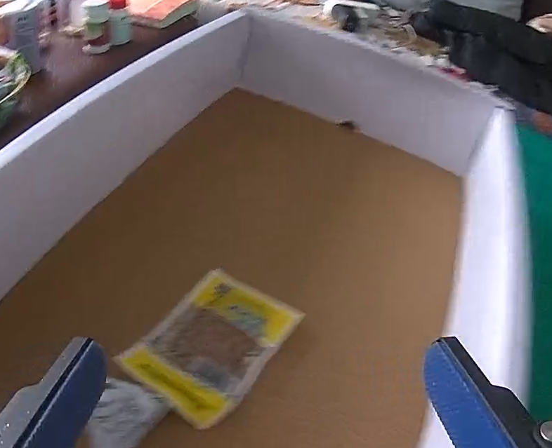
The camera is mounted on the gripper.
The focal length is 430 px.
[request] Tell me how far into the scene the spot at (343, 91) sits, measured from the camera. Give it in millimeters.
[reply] The distance between the lens and the spot at (343, 91) is 443 millimeters.
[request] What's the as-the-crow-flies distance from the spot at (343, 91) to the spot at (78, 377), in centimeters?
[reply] As the crow flies, the spot at (343, 91) to the spot at (78, 377) is 41.3 centimeters.
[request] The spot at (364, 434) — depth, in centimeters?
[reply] The distance between the lens and the spot at (364, 434) is 24.2 centimeters.
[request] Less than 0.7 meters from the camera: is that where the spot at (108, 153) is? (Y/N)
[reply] Y
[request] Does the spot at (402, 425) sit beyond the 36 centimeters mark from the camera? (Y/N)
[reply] N
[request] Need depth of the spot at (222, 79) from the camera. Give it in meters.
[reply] The distance from the camera to the spot at (222, 79) is 0.445 meters.
